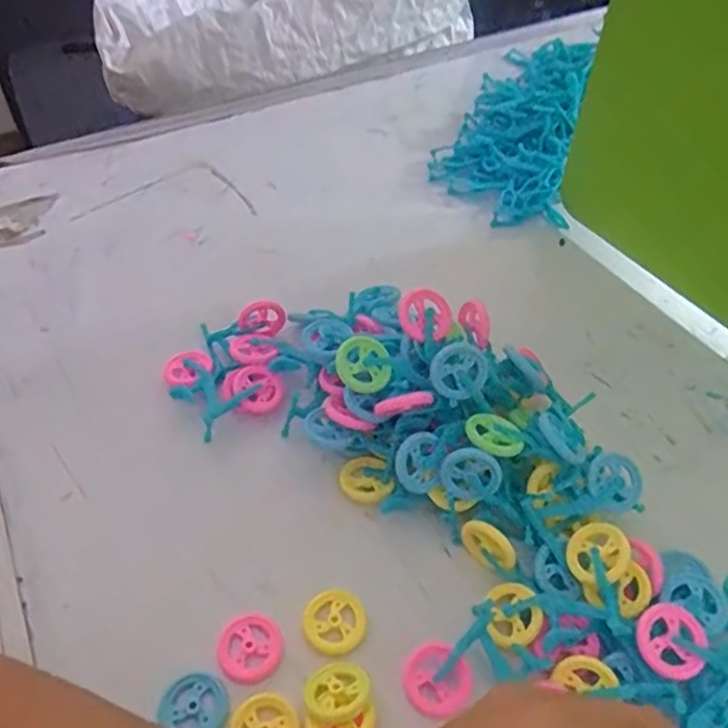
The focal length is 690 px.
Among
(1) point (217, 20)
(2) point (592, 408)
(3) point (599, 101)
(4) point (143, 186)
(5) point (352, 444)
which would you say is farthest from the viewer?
(1) point (217, 20)

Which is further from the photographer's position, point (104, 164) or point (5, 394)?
point (104, 164)

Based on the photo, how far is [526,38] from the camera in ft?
2.36

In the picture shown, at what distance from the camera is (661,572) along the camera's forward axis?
32.8cm

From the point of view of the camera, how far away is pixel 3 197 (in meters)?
0.54

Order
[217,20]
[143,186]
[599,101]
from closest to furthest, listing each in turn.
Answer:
[599,101]
[143,186]
[217,20]

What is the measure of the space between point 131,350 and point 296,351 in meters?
0.11

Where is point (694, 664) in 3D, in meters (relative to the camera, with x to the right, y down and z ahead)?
(0.141, 0.128, 0.292)

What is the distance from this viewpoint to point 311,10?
63.5 centimetres

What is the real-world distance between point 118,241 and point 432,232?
9.21 inches

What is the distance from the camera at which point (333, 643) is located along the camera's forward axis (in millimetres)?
320

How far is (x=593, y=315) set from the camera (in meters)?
0.46

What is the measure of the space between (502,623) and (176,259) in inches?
12.95

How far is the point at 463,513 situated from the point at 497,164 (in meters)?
0.31

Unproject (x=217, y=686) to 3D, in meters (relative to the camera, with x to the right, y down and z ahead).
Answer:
(-0.066, 0.145, 0.307)

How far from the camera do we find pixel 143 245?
0.51 m

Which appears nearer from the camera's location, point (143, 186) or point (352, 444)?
point (352, 444)

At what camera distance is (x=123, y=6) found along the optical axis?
2.280 feet

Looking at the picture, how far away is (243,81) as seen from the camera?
2.099 feet

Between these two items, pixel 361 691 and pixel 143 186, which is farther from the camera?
pixel 143 186

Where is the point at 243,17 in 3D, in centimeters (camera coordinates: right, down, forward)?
(-11.0, -31.6, 62.4)

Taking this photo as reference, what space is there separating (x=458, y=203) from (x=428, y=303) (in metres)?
0.20

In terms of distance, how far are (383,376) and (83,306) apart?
0.767 ft
